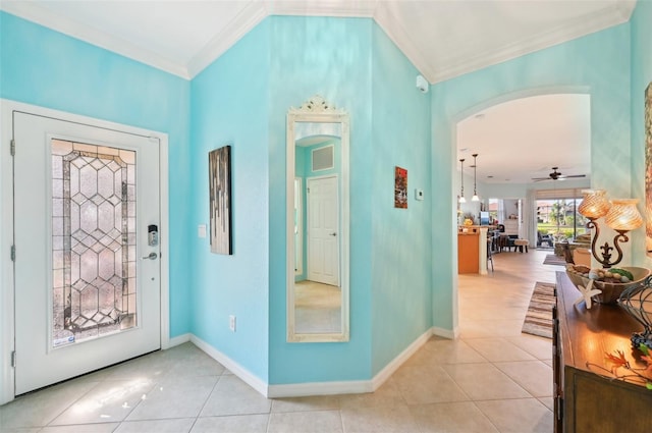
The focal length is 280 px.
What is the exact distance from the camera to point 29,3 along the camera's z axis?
202 cm

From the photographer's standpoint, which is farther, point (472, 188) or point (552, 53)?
point (472, 188)

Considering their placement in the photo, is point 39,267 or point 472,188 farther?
point 472,188

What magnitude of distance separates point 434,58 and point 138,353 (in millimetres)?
3995

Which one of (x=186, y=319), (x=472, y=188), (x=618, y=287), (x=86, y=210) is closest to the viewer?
(x=618, y=287)

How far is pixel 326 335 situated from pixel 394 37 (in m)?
2.48

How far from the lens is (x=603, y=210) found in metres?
1.83

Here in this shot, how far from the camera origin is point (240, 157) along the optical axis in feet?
7.58

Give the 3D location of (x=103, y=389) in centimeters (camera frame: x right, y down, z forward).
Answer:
(-169, 131, 212)

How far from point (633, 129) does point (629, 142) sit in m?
0.09

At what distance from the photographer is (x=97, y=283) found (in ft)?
7.79

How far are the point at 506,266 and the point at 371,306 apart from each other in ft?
22.4

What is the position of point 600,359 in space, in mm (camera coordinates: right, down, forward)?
(849, 441, 862)

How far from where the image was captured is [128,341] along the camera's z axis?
2.53m

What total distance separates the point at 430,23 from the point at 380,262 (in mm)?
1976

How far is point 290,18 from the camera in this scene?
6.67 feet

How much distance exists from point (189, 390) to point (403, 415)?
5.12 ft

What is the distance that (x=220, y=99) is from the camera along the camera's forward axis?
254cm

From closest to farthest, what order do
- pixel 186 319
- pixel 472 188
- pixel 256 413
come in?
pixel 256 413 < pixel 186 319 < pixel 472 188

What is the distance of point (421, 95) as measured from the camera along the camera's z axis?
2902 millimetres

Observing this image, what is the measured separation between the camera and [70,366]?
87.8 inches

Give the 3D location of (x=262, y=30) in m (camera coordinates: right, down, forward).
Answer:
(-0.48, -1.40, 2.10)
